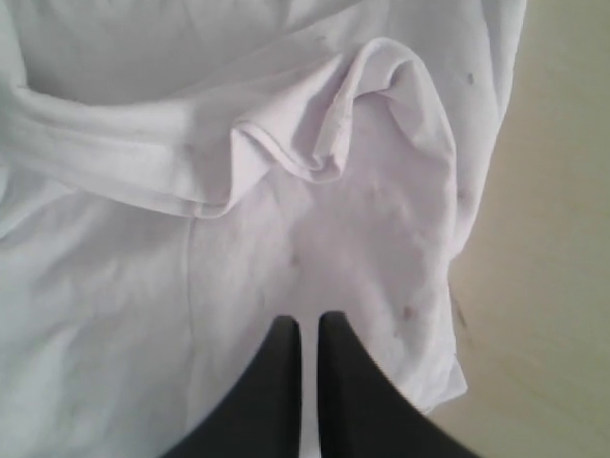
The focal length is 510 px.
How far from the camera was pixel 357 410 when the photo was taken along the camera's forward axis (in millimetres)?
79

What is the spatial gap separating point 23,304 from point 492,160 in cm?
21.5

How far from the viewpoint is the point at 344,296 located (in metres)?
0.190

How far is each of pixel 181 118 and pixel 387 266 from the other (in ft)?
0.355

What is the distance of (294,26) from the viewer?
8.52 inches

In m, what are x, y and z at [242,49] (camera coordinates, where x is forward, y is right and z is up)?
(0.219, -0.027, 0.078)

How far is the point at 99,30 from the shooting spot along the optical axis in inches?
10.10

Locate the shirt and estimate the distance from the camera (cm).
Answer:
(182, 247), 21.5 cm

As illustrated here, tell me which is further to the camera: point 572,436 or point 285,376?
point 572,436

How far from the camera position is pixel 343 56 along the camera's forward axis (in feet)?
0.681

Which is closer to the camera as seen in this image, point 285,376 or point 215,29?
point 285,376

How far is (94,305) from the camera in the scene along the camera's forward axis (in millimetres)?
222

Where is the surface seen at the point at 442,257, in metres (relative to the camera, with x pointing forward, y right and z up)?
(0.193, 0.052, -0.011)

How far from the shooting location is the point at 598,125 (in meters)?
0.205

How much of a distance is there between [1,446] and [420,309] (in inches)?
8.45

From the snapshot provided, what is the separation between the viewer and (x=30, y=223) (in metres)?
0.230

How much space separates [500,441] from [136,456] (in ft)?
0.489
